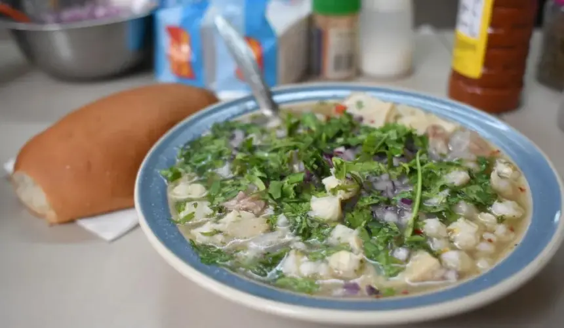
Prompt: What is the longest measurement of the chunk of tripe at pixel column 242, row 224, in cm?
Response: approx. 3.1 cm

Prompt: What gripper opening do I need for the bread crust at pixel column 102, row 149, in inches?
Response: approx. 3.0 in

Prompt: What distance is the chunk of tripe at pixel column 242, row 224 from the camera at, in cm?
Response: approx. 49.9 cm

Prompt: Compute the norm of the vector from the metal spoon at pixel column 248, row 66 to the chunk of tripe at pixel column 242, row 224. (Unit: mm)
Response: approx. 187 mm

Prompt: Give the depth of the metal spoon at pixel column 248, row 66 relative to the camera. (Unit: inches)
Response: approx. 25.5 in

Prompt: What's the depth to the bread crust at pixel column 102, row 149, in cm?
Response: approx. 57.0 cm

